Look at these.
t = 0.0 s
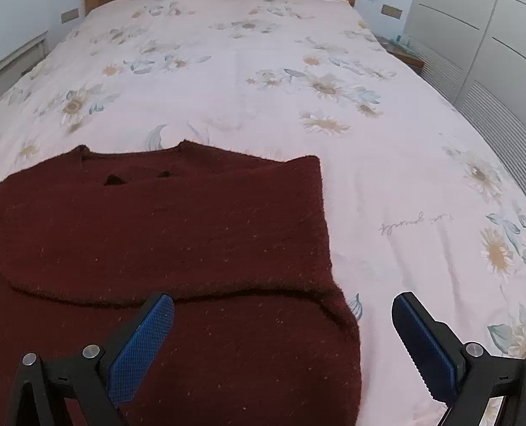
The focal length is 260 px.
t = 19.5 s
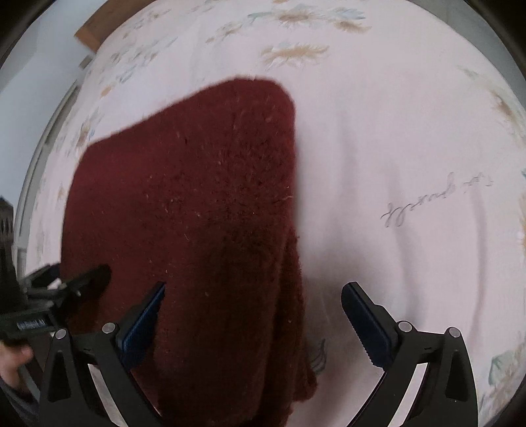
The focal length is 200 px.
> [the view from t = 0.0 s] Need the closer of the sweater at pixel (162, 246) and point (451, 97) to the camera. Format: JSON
{"answer": "sweater at pixel (162, 246)"}
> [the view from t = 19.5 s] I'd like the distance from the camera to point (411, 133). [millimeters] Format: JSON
{"answer_mm": 120}
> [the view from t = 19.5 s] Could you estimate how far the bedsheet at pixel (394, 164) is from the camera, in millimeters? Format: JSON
{"answer_mm": 122}
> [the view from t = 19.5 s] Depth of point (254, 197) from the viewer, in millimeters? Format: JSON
{"answer_mm": 113}
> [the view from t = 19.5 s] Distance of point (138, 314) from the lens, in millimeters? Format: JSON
{"answer_mm": 78}
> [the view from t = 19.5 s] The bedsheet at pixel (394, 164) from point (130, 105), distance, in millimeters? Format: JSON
{"answer_mm": 406}
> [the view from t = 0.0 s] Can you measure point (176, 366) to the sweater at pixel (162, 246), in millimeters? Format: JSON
{"answer_mm": 116}
